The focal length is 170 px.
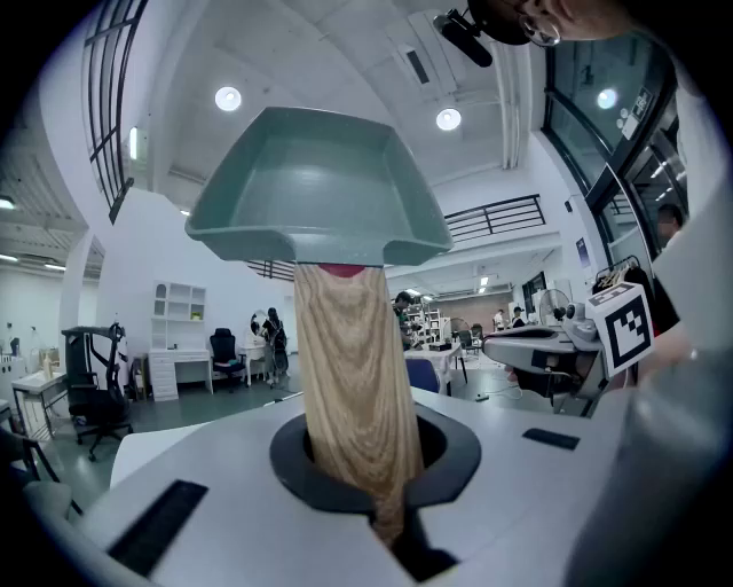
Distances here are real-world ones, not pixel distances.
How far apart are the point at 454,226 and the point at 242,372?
606.6 cm

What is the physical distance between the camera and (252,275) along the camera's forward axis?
3.664m

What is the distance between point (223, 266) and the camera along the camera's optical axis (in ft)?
9.942

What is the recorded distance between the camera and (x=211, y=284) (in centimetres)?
276.9

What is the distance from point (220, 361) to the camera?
8.631ft

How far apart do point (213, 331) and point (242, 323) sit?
0.656 m

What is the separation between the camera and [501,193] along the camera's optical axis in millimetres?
3215

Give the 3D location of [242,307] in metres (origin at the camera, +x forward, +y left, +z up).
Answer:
(3.361, 2.731, -0.262)

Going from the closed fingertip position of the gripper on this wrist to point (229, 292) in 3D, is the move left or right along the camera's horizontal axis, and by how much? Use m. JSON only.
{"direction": "left", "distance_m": 2.889}

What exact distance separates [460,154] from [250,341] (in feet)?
22.435

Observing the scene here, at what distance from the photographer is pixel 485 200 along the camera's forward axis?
3474 millimetres

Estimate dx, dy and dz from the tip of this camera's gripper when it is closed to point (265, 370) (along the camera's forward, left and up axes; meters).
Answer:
(3.085, 2.129, -1.531)

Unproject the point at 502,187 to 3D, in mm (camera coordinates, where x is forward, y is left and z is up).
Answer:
(3186, -3360, 2675)

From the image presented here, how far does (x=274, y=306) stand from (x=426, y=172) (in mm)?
5506

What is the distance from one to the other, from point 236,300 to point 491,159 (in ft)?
22.969

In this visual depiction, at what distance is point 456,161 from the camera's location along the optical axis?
358.6 centimetres

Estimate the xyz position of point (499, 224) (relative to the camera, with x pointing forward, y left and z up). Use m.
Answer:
(3.263, -3.121, 1.674)

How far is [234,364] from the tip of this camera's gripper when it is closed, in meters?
3.797

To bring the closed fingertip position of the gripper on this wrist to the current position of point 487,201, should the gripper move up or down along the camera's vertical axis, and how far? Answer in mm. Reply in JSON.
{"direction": "up", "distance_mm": 2399}

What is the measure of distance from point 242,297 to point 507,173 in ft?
23.073

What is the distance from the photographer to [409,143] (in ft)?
12.337

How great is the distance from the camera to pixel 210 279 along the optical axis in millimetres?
2756
